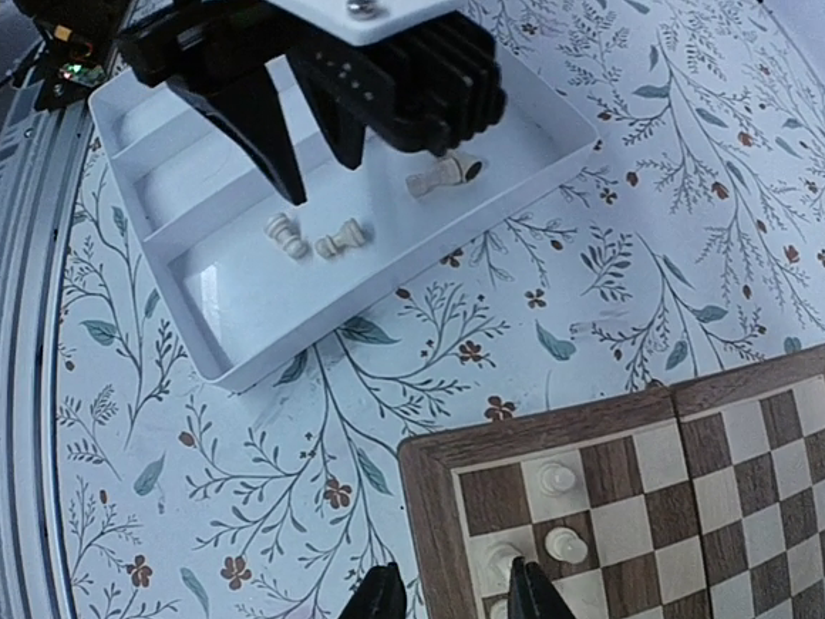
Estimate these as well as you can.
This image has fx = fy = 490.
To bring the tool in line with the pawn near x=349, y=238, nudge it left.
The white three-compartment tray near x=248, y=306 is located 21.6 cm from the end effector's fingertips.
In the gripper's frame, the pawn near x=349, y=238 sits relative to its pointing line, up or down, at 2.1 cm up.
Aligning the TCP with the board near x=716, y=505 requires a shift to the right.
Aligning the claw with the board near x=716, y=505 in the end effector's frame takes 14.2 cm right and 8.8 cm down.
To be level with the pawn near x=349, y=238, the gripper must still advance 21.2 cm.
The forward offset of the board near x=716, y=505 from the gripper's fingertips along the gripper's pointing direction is 9.8 cm.
